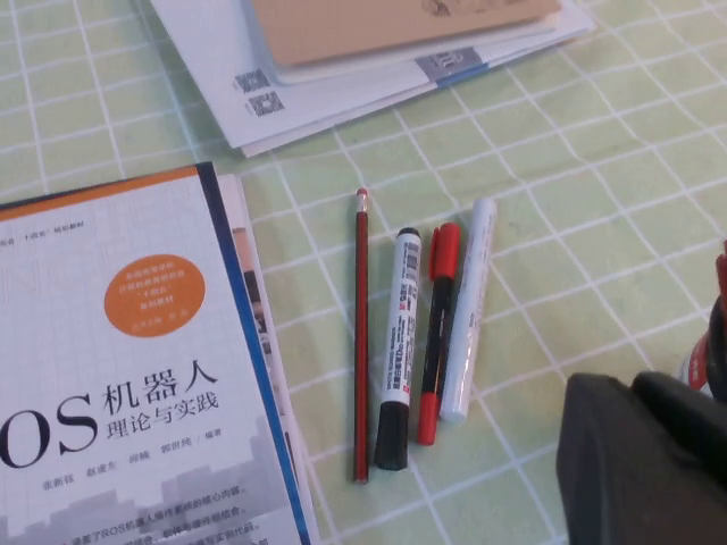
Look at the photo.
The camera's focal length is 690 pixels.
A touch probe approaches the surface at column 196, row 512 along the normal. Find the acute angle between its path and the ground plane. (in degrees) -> 89
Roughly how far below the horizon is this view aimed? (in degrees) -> 55
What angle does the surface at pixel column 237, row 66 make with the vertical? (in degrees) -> 89
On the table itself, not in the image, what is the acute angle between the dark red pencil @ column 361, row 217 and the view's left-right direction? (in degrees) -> 90
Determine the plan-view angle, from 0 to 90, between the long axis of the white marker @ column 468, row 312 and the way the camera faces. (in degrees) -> 12
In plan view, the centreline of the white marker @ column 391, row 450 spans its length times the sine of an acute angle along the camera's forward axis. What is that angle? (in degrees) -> 84
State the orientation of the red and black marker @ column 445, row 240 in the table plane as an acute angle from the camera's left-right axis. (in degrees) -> 82
